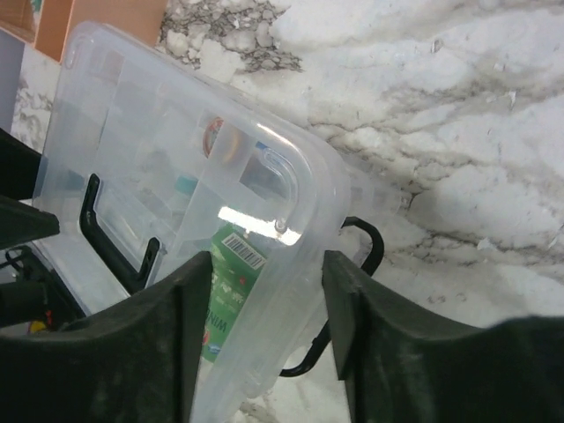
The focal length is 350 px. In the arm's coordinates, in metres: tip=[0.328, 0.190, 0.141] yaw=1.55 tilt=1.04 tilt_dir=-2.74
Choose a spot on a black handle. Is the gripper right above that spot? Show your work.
Black handle: pixel (134, 281)
Going straight down, the gripper lands at: (267, 255)
Offset right in the image ≈ -0.084 m
Offset up in the image ≈ -0.018 m
Image right, in the arm's axes = (cos(yaw), sin(yaw)) = (cos(1.55), sin(1.55)) = (0.021, 1.000)
Image up, in the arm's axes = (-sin(yaw), cos(yaw)) = (-1.000, 0.021)
Move = offset right × image right + offset up × image up = -0.084 × (0.021, 1.000) + (-0.018) × (-1.000, 0.021) = (0.016, -0.084) m
Goal = tip + move = (0.328, 0.190) + (0.016, -0.084) = (0.344, 0.106) m
Length of the move = √(0.016² + (-0.084)²) = 0.086 m
Lined up (within 0.02 m)? 0.086 ≥ 0.02, so no
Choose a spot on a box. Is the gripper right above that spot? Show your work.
Box: pixel (165, 167)
Going straight down, the gripper lands at: (267, 255)
Offset right in the image ≈ -0.064 m
Offset up in the image ≈ 0.043 m
Image right, in the arm's axes = (cos(yaw), sin(yaw)) = (cos(1.55), sin(1.55)) = (0.021, 1.000)
Image up, in the arm's axes = (-sin(yaw), cos(yaw)) = (-1.000, 0.021)
Move = offset right × image right + offset up × image up = -0.064 × (0.021, 1.000) + 0.043 × (-1.000, 0.021) = (-0.044, -0.063) m
Goal = tip + move = (0.328, 0.190) + (-0.044, -0.063) = (0.284, 0.127) m
Length of the move = √((-0.044)² + (-0.063)²) = 0.077 m
Lined up (within 0.02 m)? 0.077 ≥ 0.02, so no
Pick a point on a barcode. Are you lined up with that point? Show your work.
Barcode: pixel (233, 242)
Going straight down, the gripper lands at: (267, 255)
Offset right in the image ≈ -0.018 m
Offset up in the image ≈ 0.005 m
Image right, in the arm's axes = (cos(yaw), sin(yaw)) = (cos(1.55), sin(1.55)) = (0.021, 1.000)
Image up, in the arm's axes = (-sin(yaw), cos(yaw)) = (-1.000, 0.021)
Move = offset right × image right + offset up × image up = -0.018 × (0.021, 1.000) + 0.005 × (-1.000, 0.021) = (-0.005, -0.018) m
Goal = tip + move = (0.328, 0.190) + (-0.005, -0.018) = (0.323, 0.172) m
Length of the move = √((-0.005)² + (-0.018)²) = 0.019 m
Lined up (within 0.02 m)? 0.019 < 0.02, so yes
